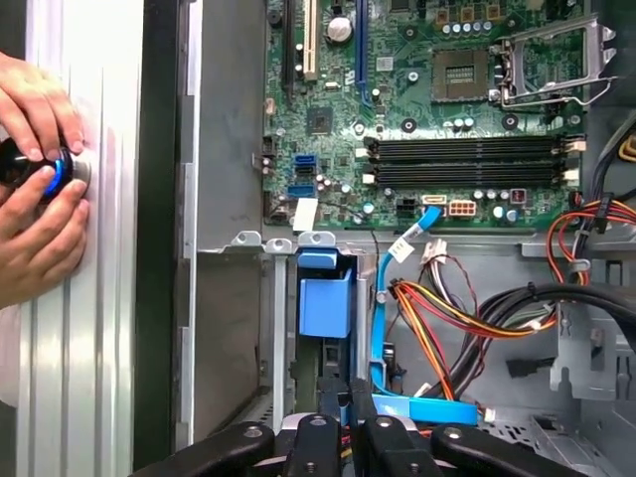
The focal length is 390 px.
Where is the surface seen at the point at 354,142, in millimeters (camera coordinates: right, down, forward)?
(29, -82, 318)

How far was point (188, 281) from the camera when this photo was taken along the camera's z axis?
0.610ft

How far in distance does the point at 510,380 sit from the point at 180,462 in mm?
289

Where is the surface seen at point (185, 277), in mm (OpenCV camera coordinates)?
(-62, 16, 184)

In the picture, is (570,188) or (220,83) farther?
(570,188)

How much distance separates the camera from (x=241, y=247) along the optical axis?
0.191 metres

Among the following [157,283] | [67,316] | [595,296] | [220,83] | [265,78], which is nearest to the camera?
[157,283]

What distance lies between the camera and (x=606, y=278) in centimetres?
25.0

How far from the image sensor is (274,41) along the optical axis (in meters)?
0.333

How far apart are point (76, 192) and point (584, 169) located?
1.428 ft

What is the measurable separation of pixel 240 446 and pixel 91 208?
36.8cm

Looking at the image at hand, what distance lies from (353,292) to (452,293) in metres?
0.153

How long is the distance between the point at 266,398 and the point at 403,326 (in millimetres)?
123

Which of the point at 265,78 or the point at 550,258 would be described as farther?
the point at 265,78

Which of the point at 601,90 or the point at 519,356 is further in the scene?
the point at 519,356

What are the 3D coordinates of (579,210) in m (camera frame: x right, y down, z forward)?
(0.177, -0.023, 0.263)

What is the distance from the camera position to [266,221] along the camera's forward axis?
13.09 inches

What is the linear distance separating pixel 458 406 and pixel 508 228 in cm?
15.3

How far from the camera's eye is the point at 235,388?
0.279 metres

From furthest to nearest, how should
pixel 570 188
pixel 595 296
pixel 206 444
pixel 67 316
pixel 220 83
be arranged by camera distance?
pixel 67 316 > pixel 570 188 > pixel 220 83 > pixel 595 296 > pixel 206 444

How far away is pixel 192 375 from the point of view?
18.2cm

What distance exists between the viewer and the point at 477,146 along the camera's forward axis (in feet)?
0.966

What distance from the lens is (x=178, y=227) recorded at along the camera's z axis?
18.1 cm
